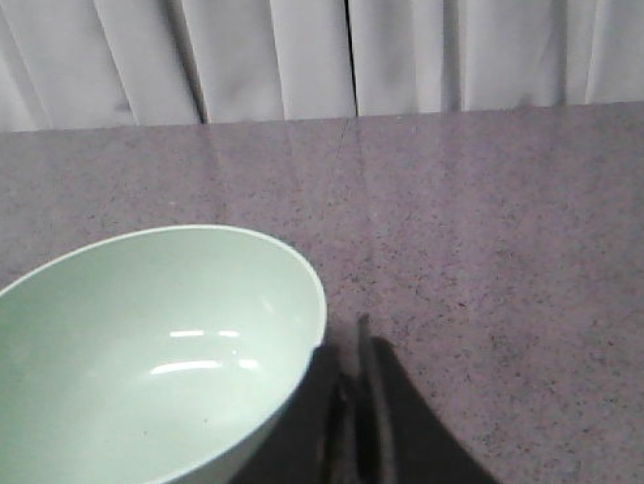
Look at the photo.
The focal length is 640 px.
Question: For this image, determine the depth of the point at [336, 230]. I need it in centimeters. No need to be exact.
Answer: roughly 58 centimeters

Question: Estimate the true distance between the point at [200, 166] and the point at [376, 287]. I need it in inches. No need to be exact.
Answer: roughly 12 inches

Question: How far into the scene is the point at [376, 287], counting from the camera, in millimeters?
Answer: roughly 501 millimeters

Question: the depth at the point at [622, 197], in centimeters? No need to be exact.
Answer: roughly 56 centimeters

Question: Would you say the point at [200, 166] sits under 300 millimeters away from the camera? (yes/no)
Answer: no

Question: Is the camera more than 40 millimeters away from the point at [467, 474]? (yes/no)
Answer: yes

